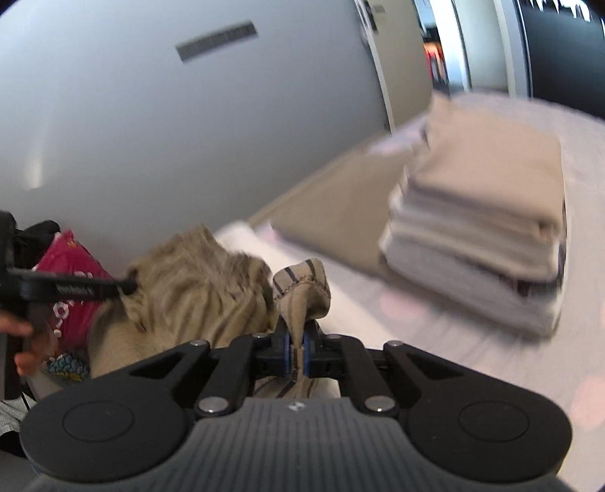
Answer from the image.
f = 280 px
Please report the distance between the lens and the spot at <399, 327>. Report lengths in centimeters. ~36.3 centimeters
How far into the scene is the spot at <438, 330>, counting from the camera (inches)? ~13.2 inches
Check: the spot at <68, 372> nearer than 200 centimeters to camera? yes
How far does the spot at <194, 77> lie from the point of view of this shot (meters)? ~0.832 meters
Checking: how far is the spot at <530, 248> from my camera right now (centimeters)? ~20.7 centimeters
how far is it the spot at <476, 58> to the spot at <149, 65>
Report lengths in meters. ~2.301 meters
